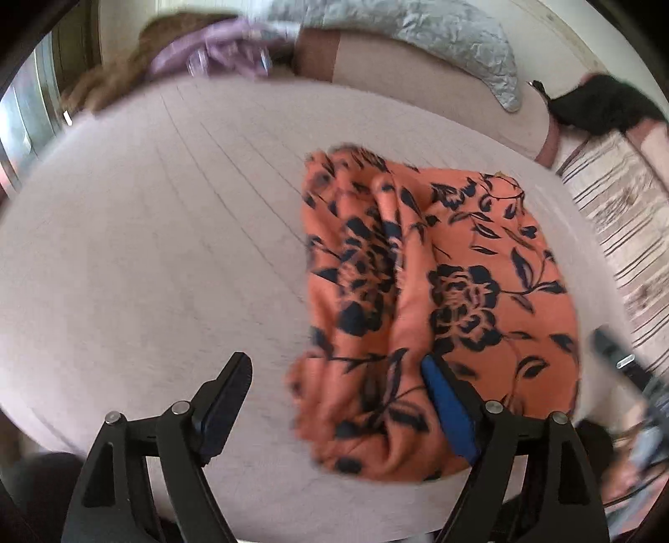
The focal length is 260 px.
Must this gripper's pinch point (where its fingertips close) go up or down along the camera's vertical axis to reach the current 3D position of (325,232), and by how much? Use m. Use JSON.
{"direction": "up", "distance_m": 0.069}

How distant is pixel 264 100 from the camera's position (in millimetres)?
300

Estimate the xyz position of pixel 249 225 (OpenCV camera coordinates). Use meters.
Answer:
(-0.064, -0.046, 0.182)

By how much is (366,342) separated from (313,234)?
76mm

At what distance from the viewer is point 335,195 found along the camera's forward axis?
17.6cm

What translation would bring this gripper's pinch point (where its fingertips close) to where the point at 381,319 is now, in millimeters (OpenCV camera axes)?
(26, -17, 3)

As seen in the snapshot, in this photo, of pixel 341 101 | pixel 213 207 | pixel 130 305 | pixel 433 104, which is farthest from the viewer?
pixel 433 104

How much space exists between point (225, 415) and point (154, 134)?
34.3 cm

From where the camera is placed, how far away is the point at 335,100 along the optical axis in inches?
13.72

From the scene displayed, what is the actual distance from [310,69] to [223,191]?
41.6cm

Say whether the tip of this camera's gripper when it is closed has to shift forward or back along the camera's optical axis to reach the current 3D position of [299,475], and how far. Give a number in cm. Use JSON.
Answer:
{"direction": "back", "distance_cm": 2.2}

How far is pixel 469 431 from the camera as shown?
0.062 m

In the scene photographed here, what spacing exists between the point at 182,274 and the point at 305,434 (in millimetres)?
126

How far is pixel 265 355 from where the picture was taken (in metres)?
0.139

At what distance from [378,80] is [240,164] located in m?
0.376

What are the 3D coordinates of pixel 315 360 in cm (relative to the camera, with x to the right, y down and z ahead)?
(-0.9, 3.8, 12.6)

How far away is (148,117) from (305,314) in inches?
15.28

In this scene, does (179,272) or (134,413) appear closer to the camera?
(134,413)

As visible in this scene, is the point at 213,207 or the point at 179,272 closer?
the point at 179,272

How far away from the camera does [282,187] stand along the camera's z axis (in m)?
0.209

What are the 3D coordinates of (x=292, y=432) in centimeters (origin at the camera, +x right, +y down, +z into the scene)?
(-2.2, 7.9, 12.1)

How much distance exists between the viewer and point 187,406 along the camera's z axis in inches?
2.60

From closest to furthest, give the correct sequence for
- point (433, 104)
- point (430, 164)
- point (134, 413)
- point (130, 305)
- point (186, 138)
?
point (134, 413) → point (130, 305) → point (186, 138) → point (430, 164) → point (433, 104)

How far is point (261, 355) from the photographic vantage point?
0.139 meters

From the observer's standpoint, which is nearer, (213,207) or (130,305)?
(130,305)

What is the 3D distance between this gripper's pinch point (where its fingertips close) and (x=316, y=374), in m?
0.015

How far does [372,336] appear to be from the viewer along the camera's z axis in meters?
0.128
